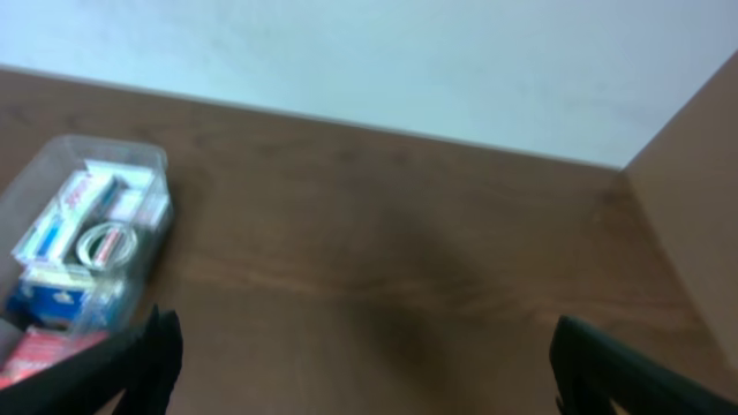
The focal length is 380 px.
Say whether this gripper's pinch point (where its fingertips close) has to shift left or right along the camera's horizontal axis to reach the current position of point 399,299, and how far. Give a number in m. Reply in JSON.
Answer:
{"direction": "right", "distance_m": 0.044}

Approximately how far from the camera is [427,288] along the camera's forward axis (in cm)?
50.2

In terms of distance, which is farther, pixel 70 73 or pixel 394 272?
pixel 70 73

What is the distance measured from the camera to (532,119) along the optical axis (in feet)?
2.195

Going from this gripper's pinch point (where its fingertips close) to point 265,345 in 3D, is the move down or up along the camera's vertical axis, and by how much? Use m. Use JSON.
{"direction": "down", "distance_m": 0.123}

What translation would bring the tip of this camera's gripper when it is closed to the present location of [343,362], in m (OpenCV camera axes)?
(-0.025, 0.143, 0.329)

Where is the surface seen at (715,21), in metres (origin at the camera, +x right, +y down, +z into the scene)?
(0.498, -0.263, 0.530)

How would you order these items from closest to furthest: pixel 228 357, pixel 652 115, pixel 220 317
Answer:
1. pixel 228 357
2. pixel 220 317
3. pixel 652 115

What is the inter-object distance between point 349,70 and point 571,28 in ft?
1.111

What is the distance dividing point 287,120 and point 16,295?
439 millimetres

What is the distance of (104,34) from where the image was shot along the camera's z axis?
0.587 m

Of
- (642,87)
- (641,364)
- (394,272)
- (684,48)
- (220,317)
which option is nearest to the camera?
(641,364)

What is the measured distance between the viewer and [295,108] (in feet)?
2.224

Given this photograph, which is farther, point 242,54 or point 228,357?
point 242,54

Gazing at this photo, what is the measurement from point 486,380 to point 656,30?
21.75 inches

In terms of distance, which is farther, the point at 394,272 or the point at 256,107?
the point at 256,107

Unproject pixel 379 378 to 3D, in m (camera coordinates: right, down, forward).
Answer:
(0.016, 0.194, 0.419)

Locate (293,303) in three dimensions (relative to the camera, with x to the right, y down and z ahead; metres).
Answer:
(-0.088, 0.120, 0.458)

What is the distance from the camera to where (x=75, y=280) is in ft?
1.307

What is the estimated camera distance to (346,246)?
52.3 centimetres

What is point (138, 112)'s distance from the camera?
2.053 ft

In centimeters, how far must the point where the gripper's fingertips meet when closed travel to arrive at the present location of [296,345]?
36.4

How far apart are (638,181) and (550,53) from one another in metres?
0.322

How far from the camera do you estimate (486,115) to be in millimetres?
668

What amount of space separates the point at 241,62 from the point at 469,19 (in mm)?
365

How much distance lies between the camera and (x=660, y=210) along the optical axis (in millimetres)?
644

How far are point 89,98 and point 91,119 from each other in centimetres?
5.5
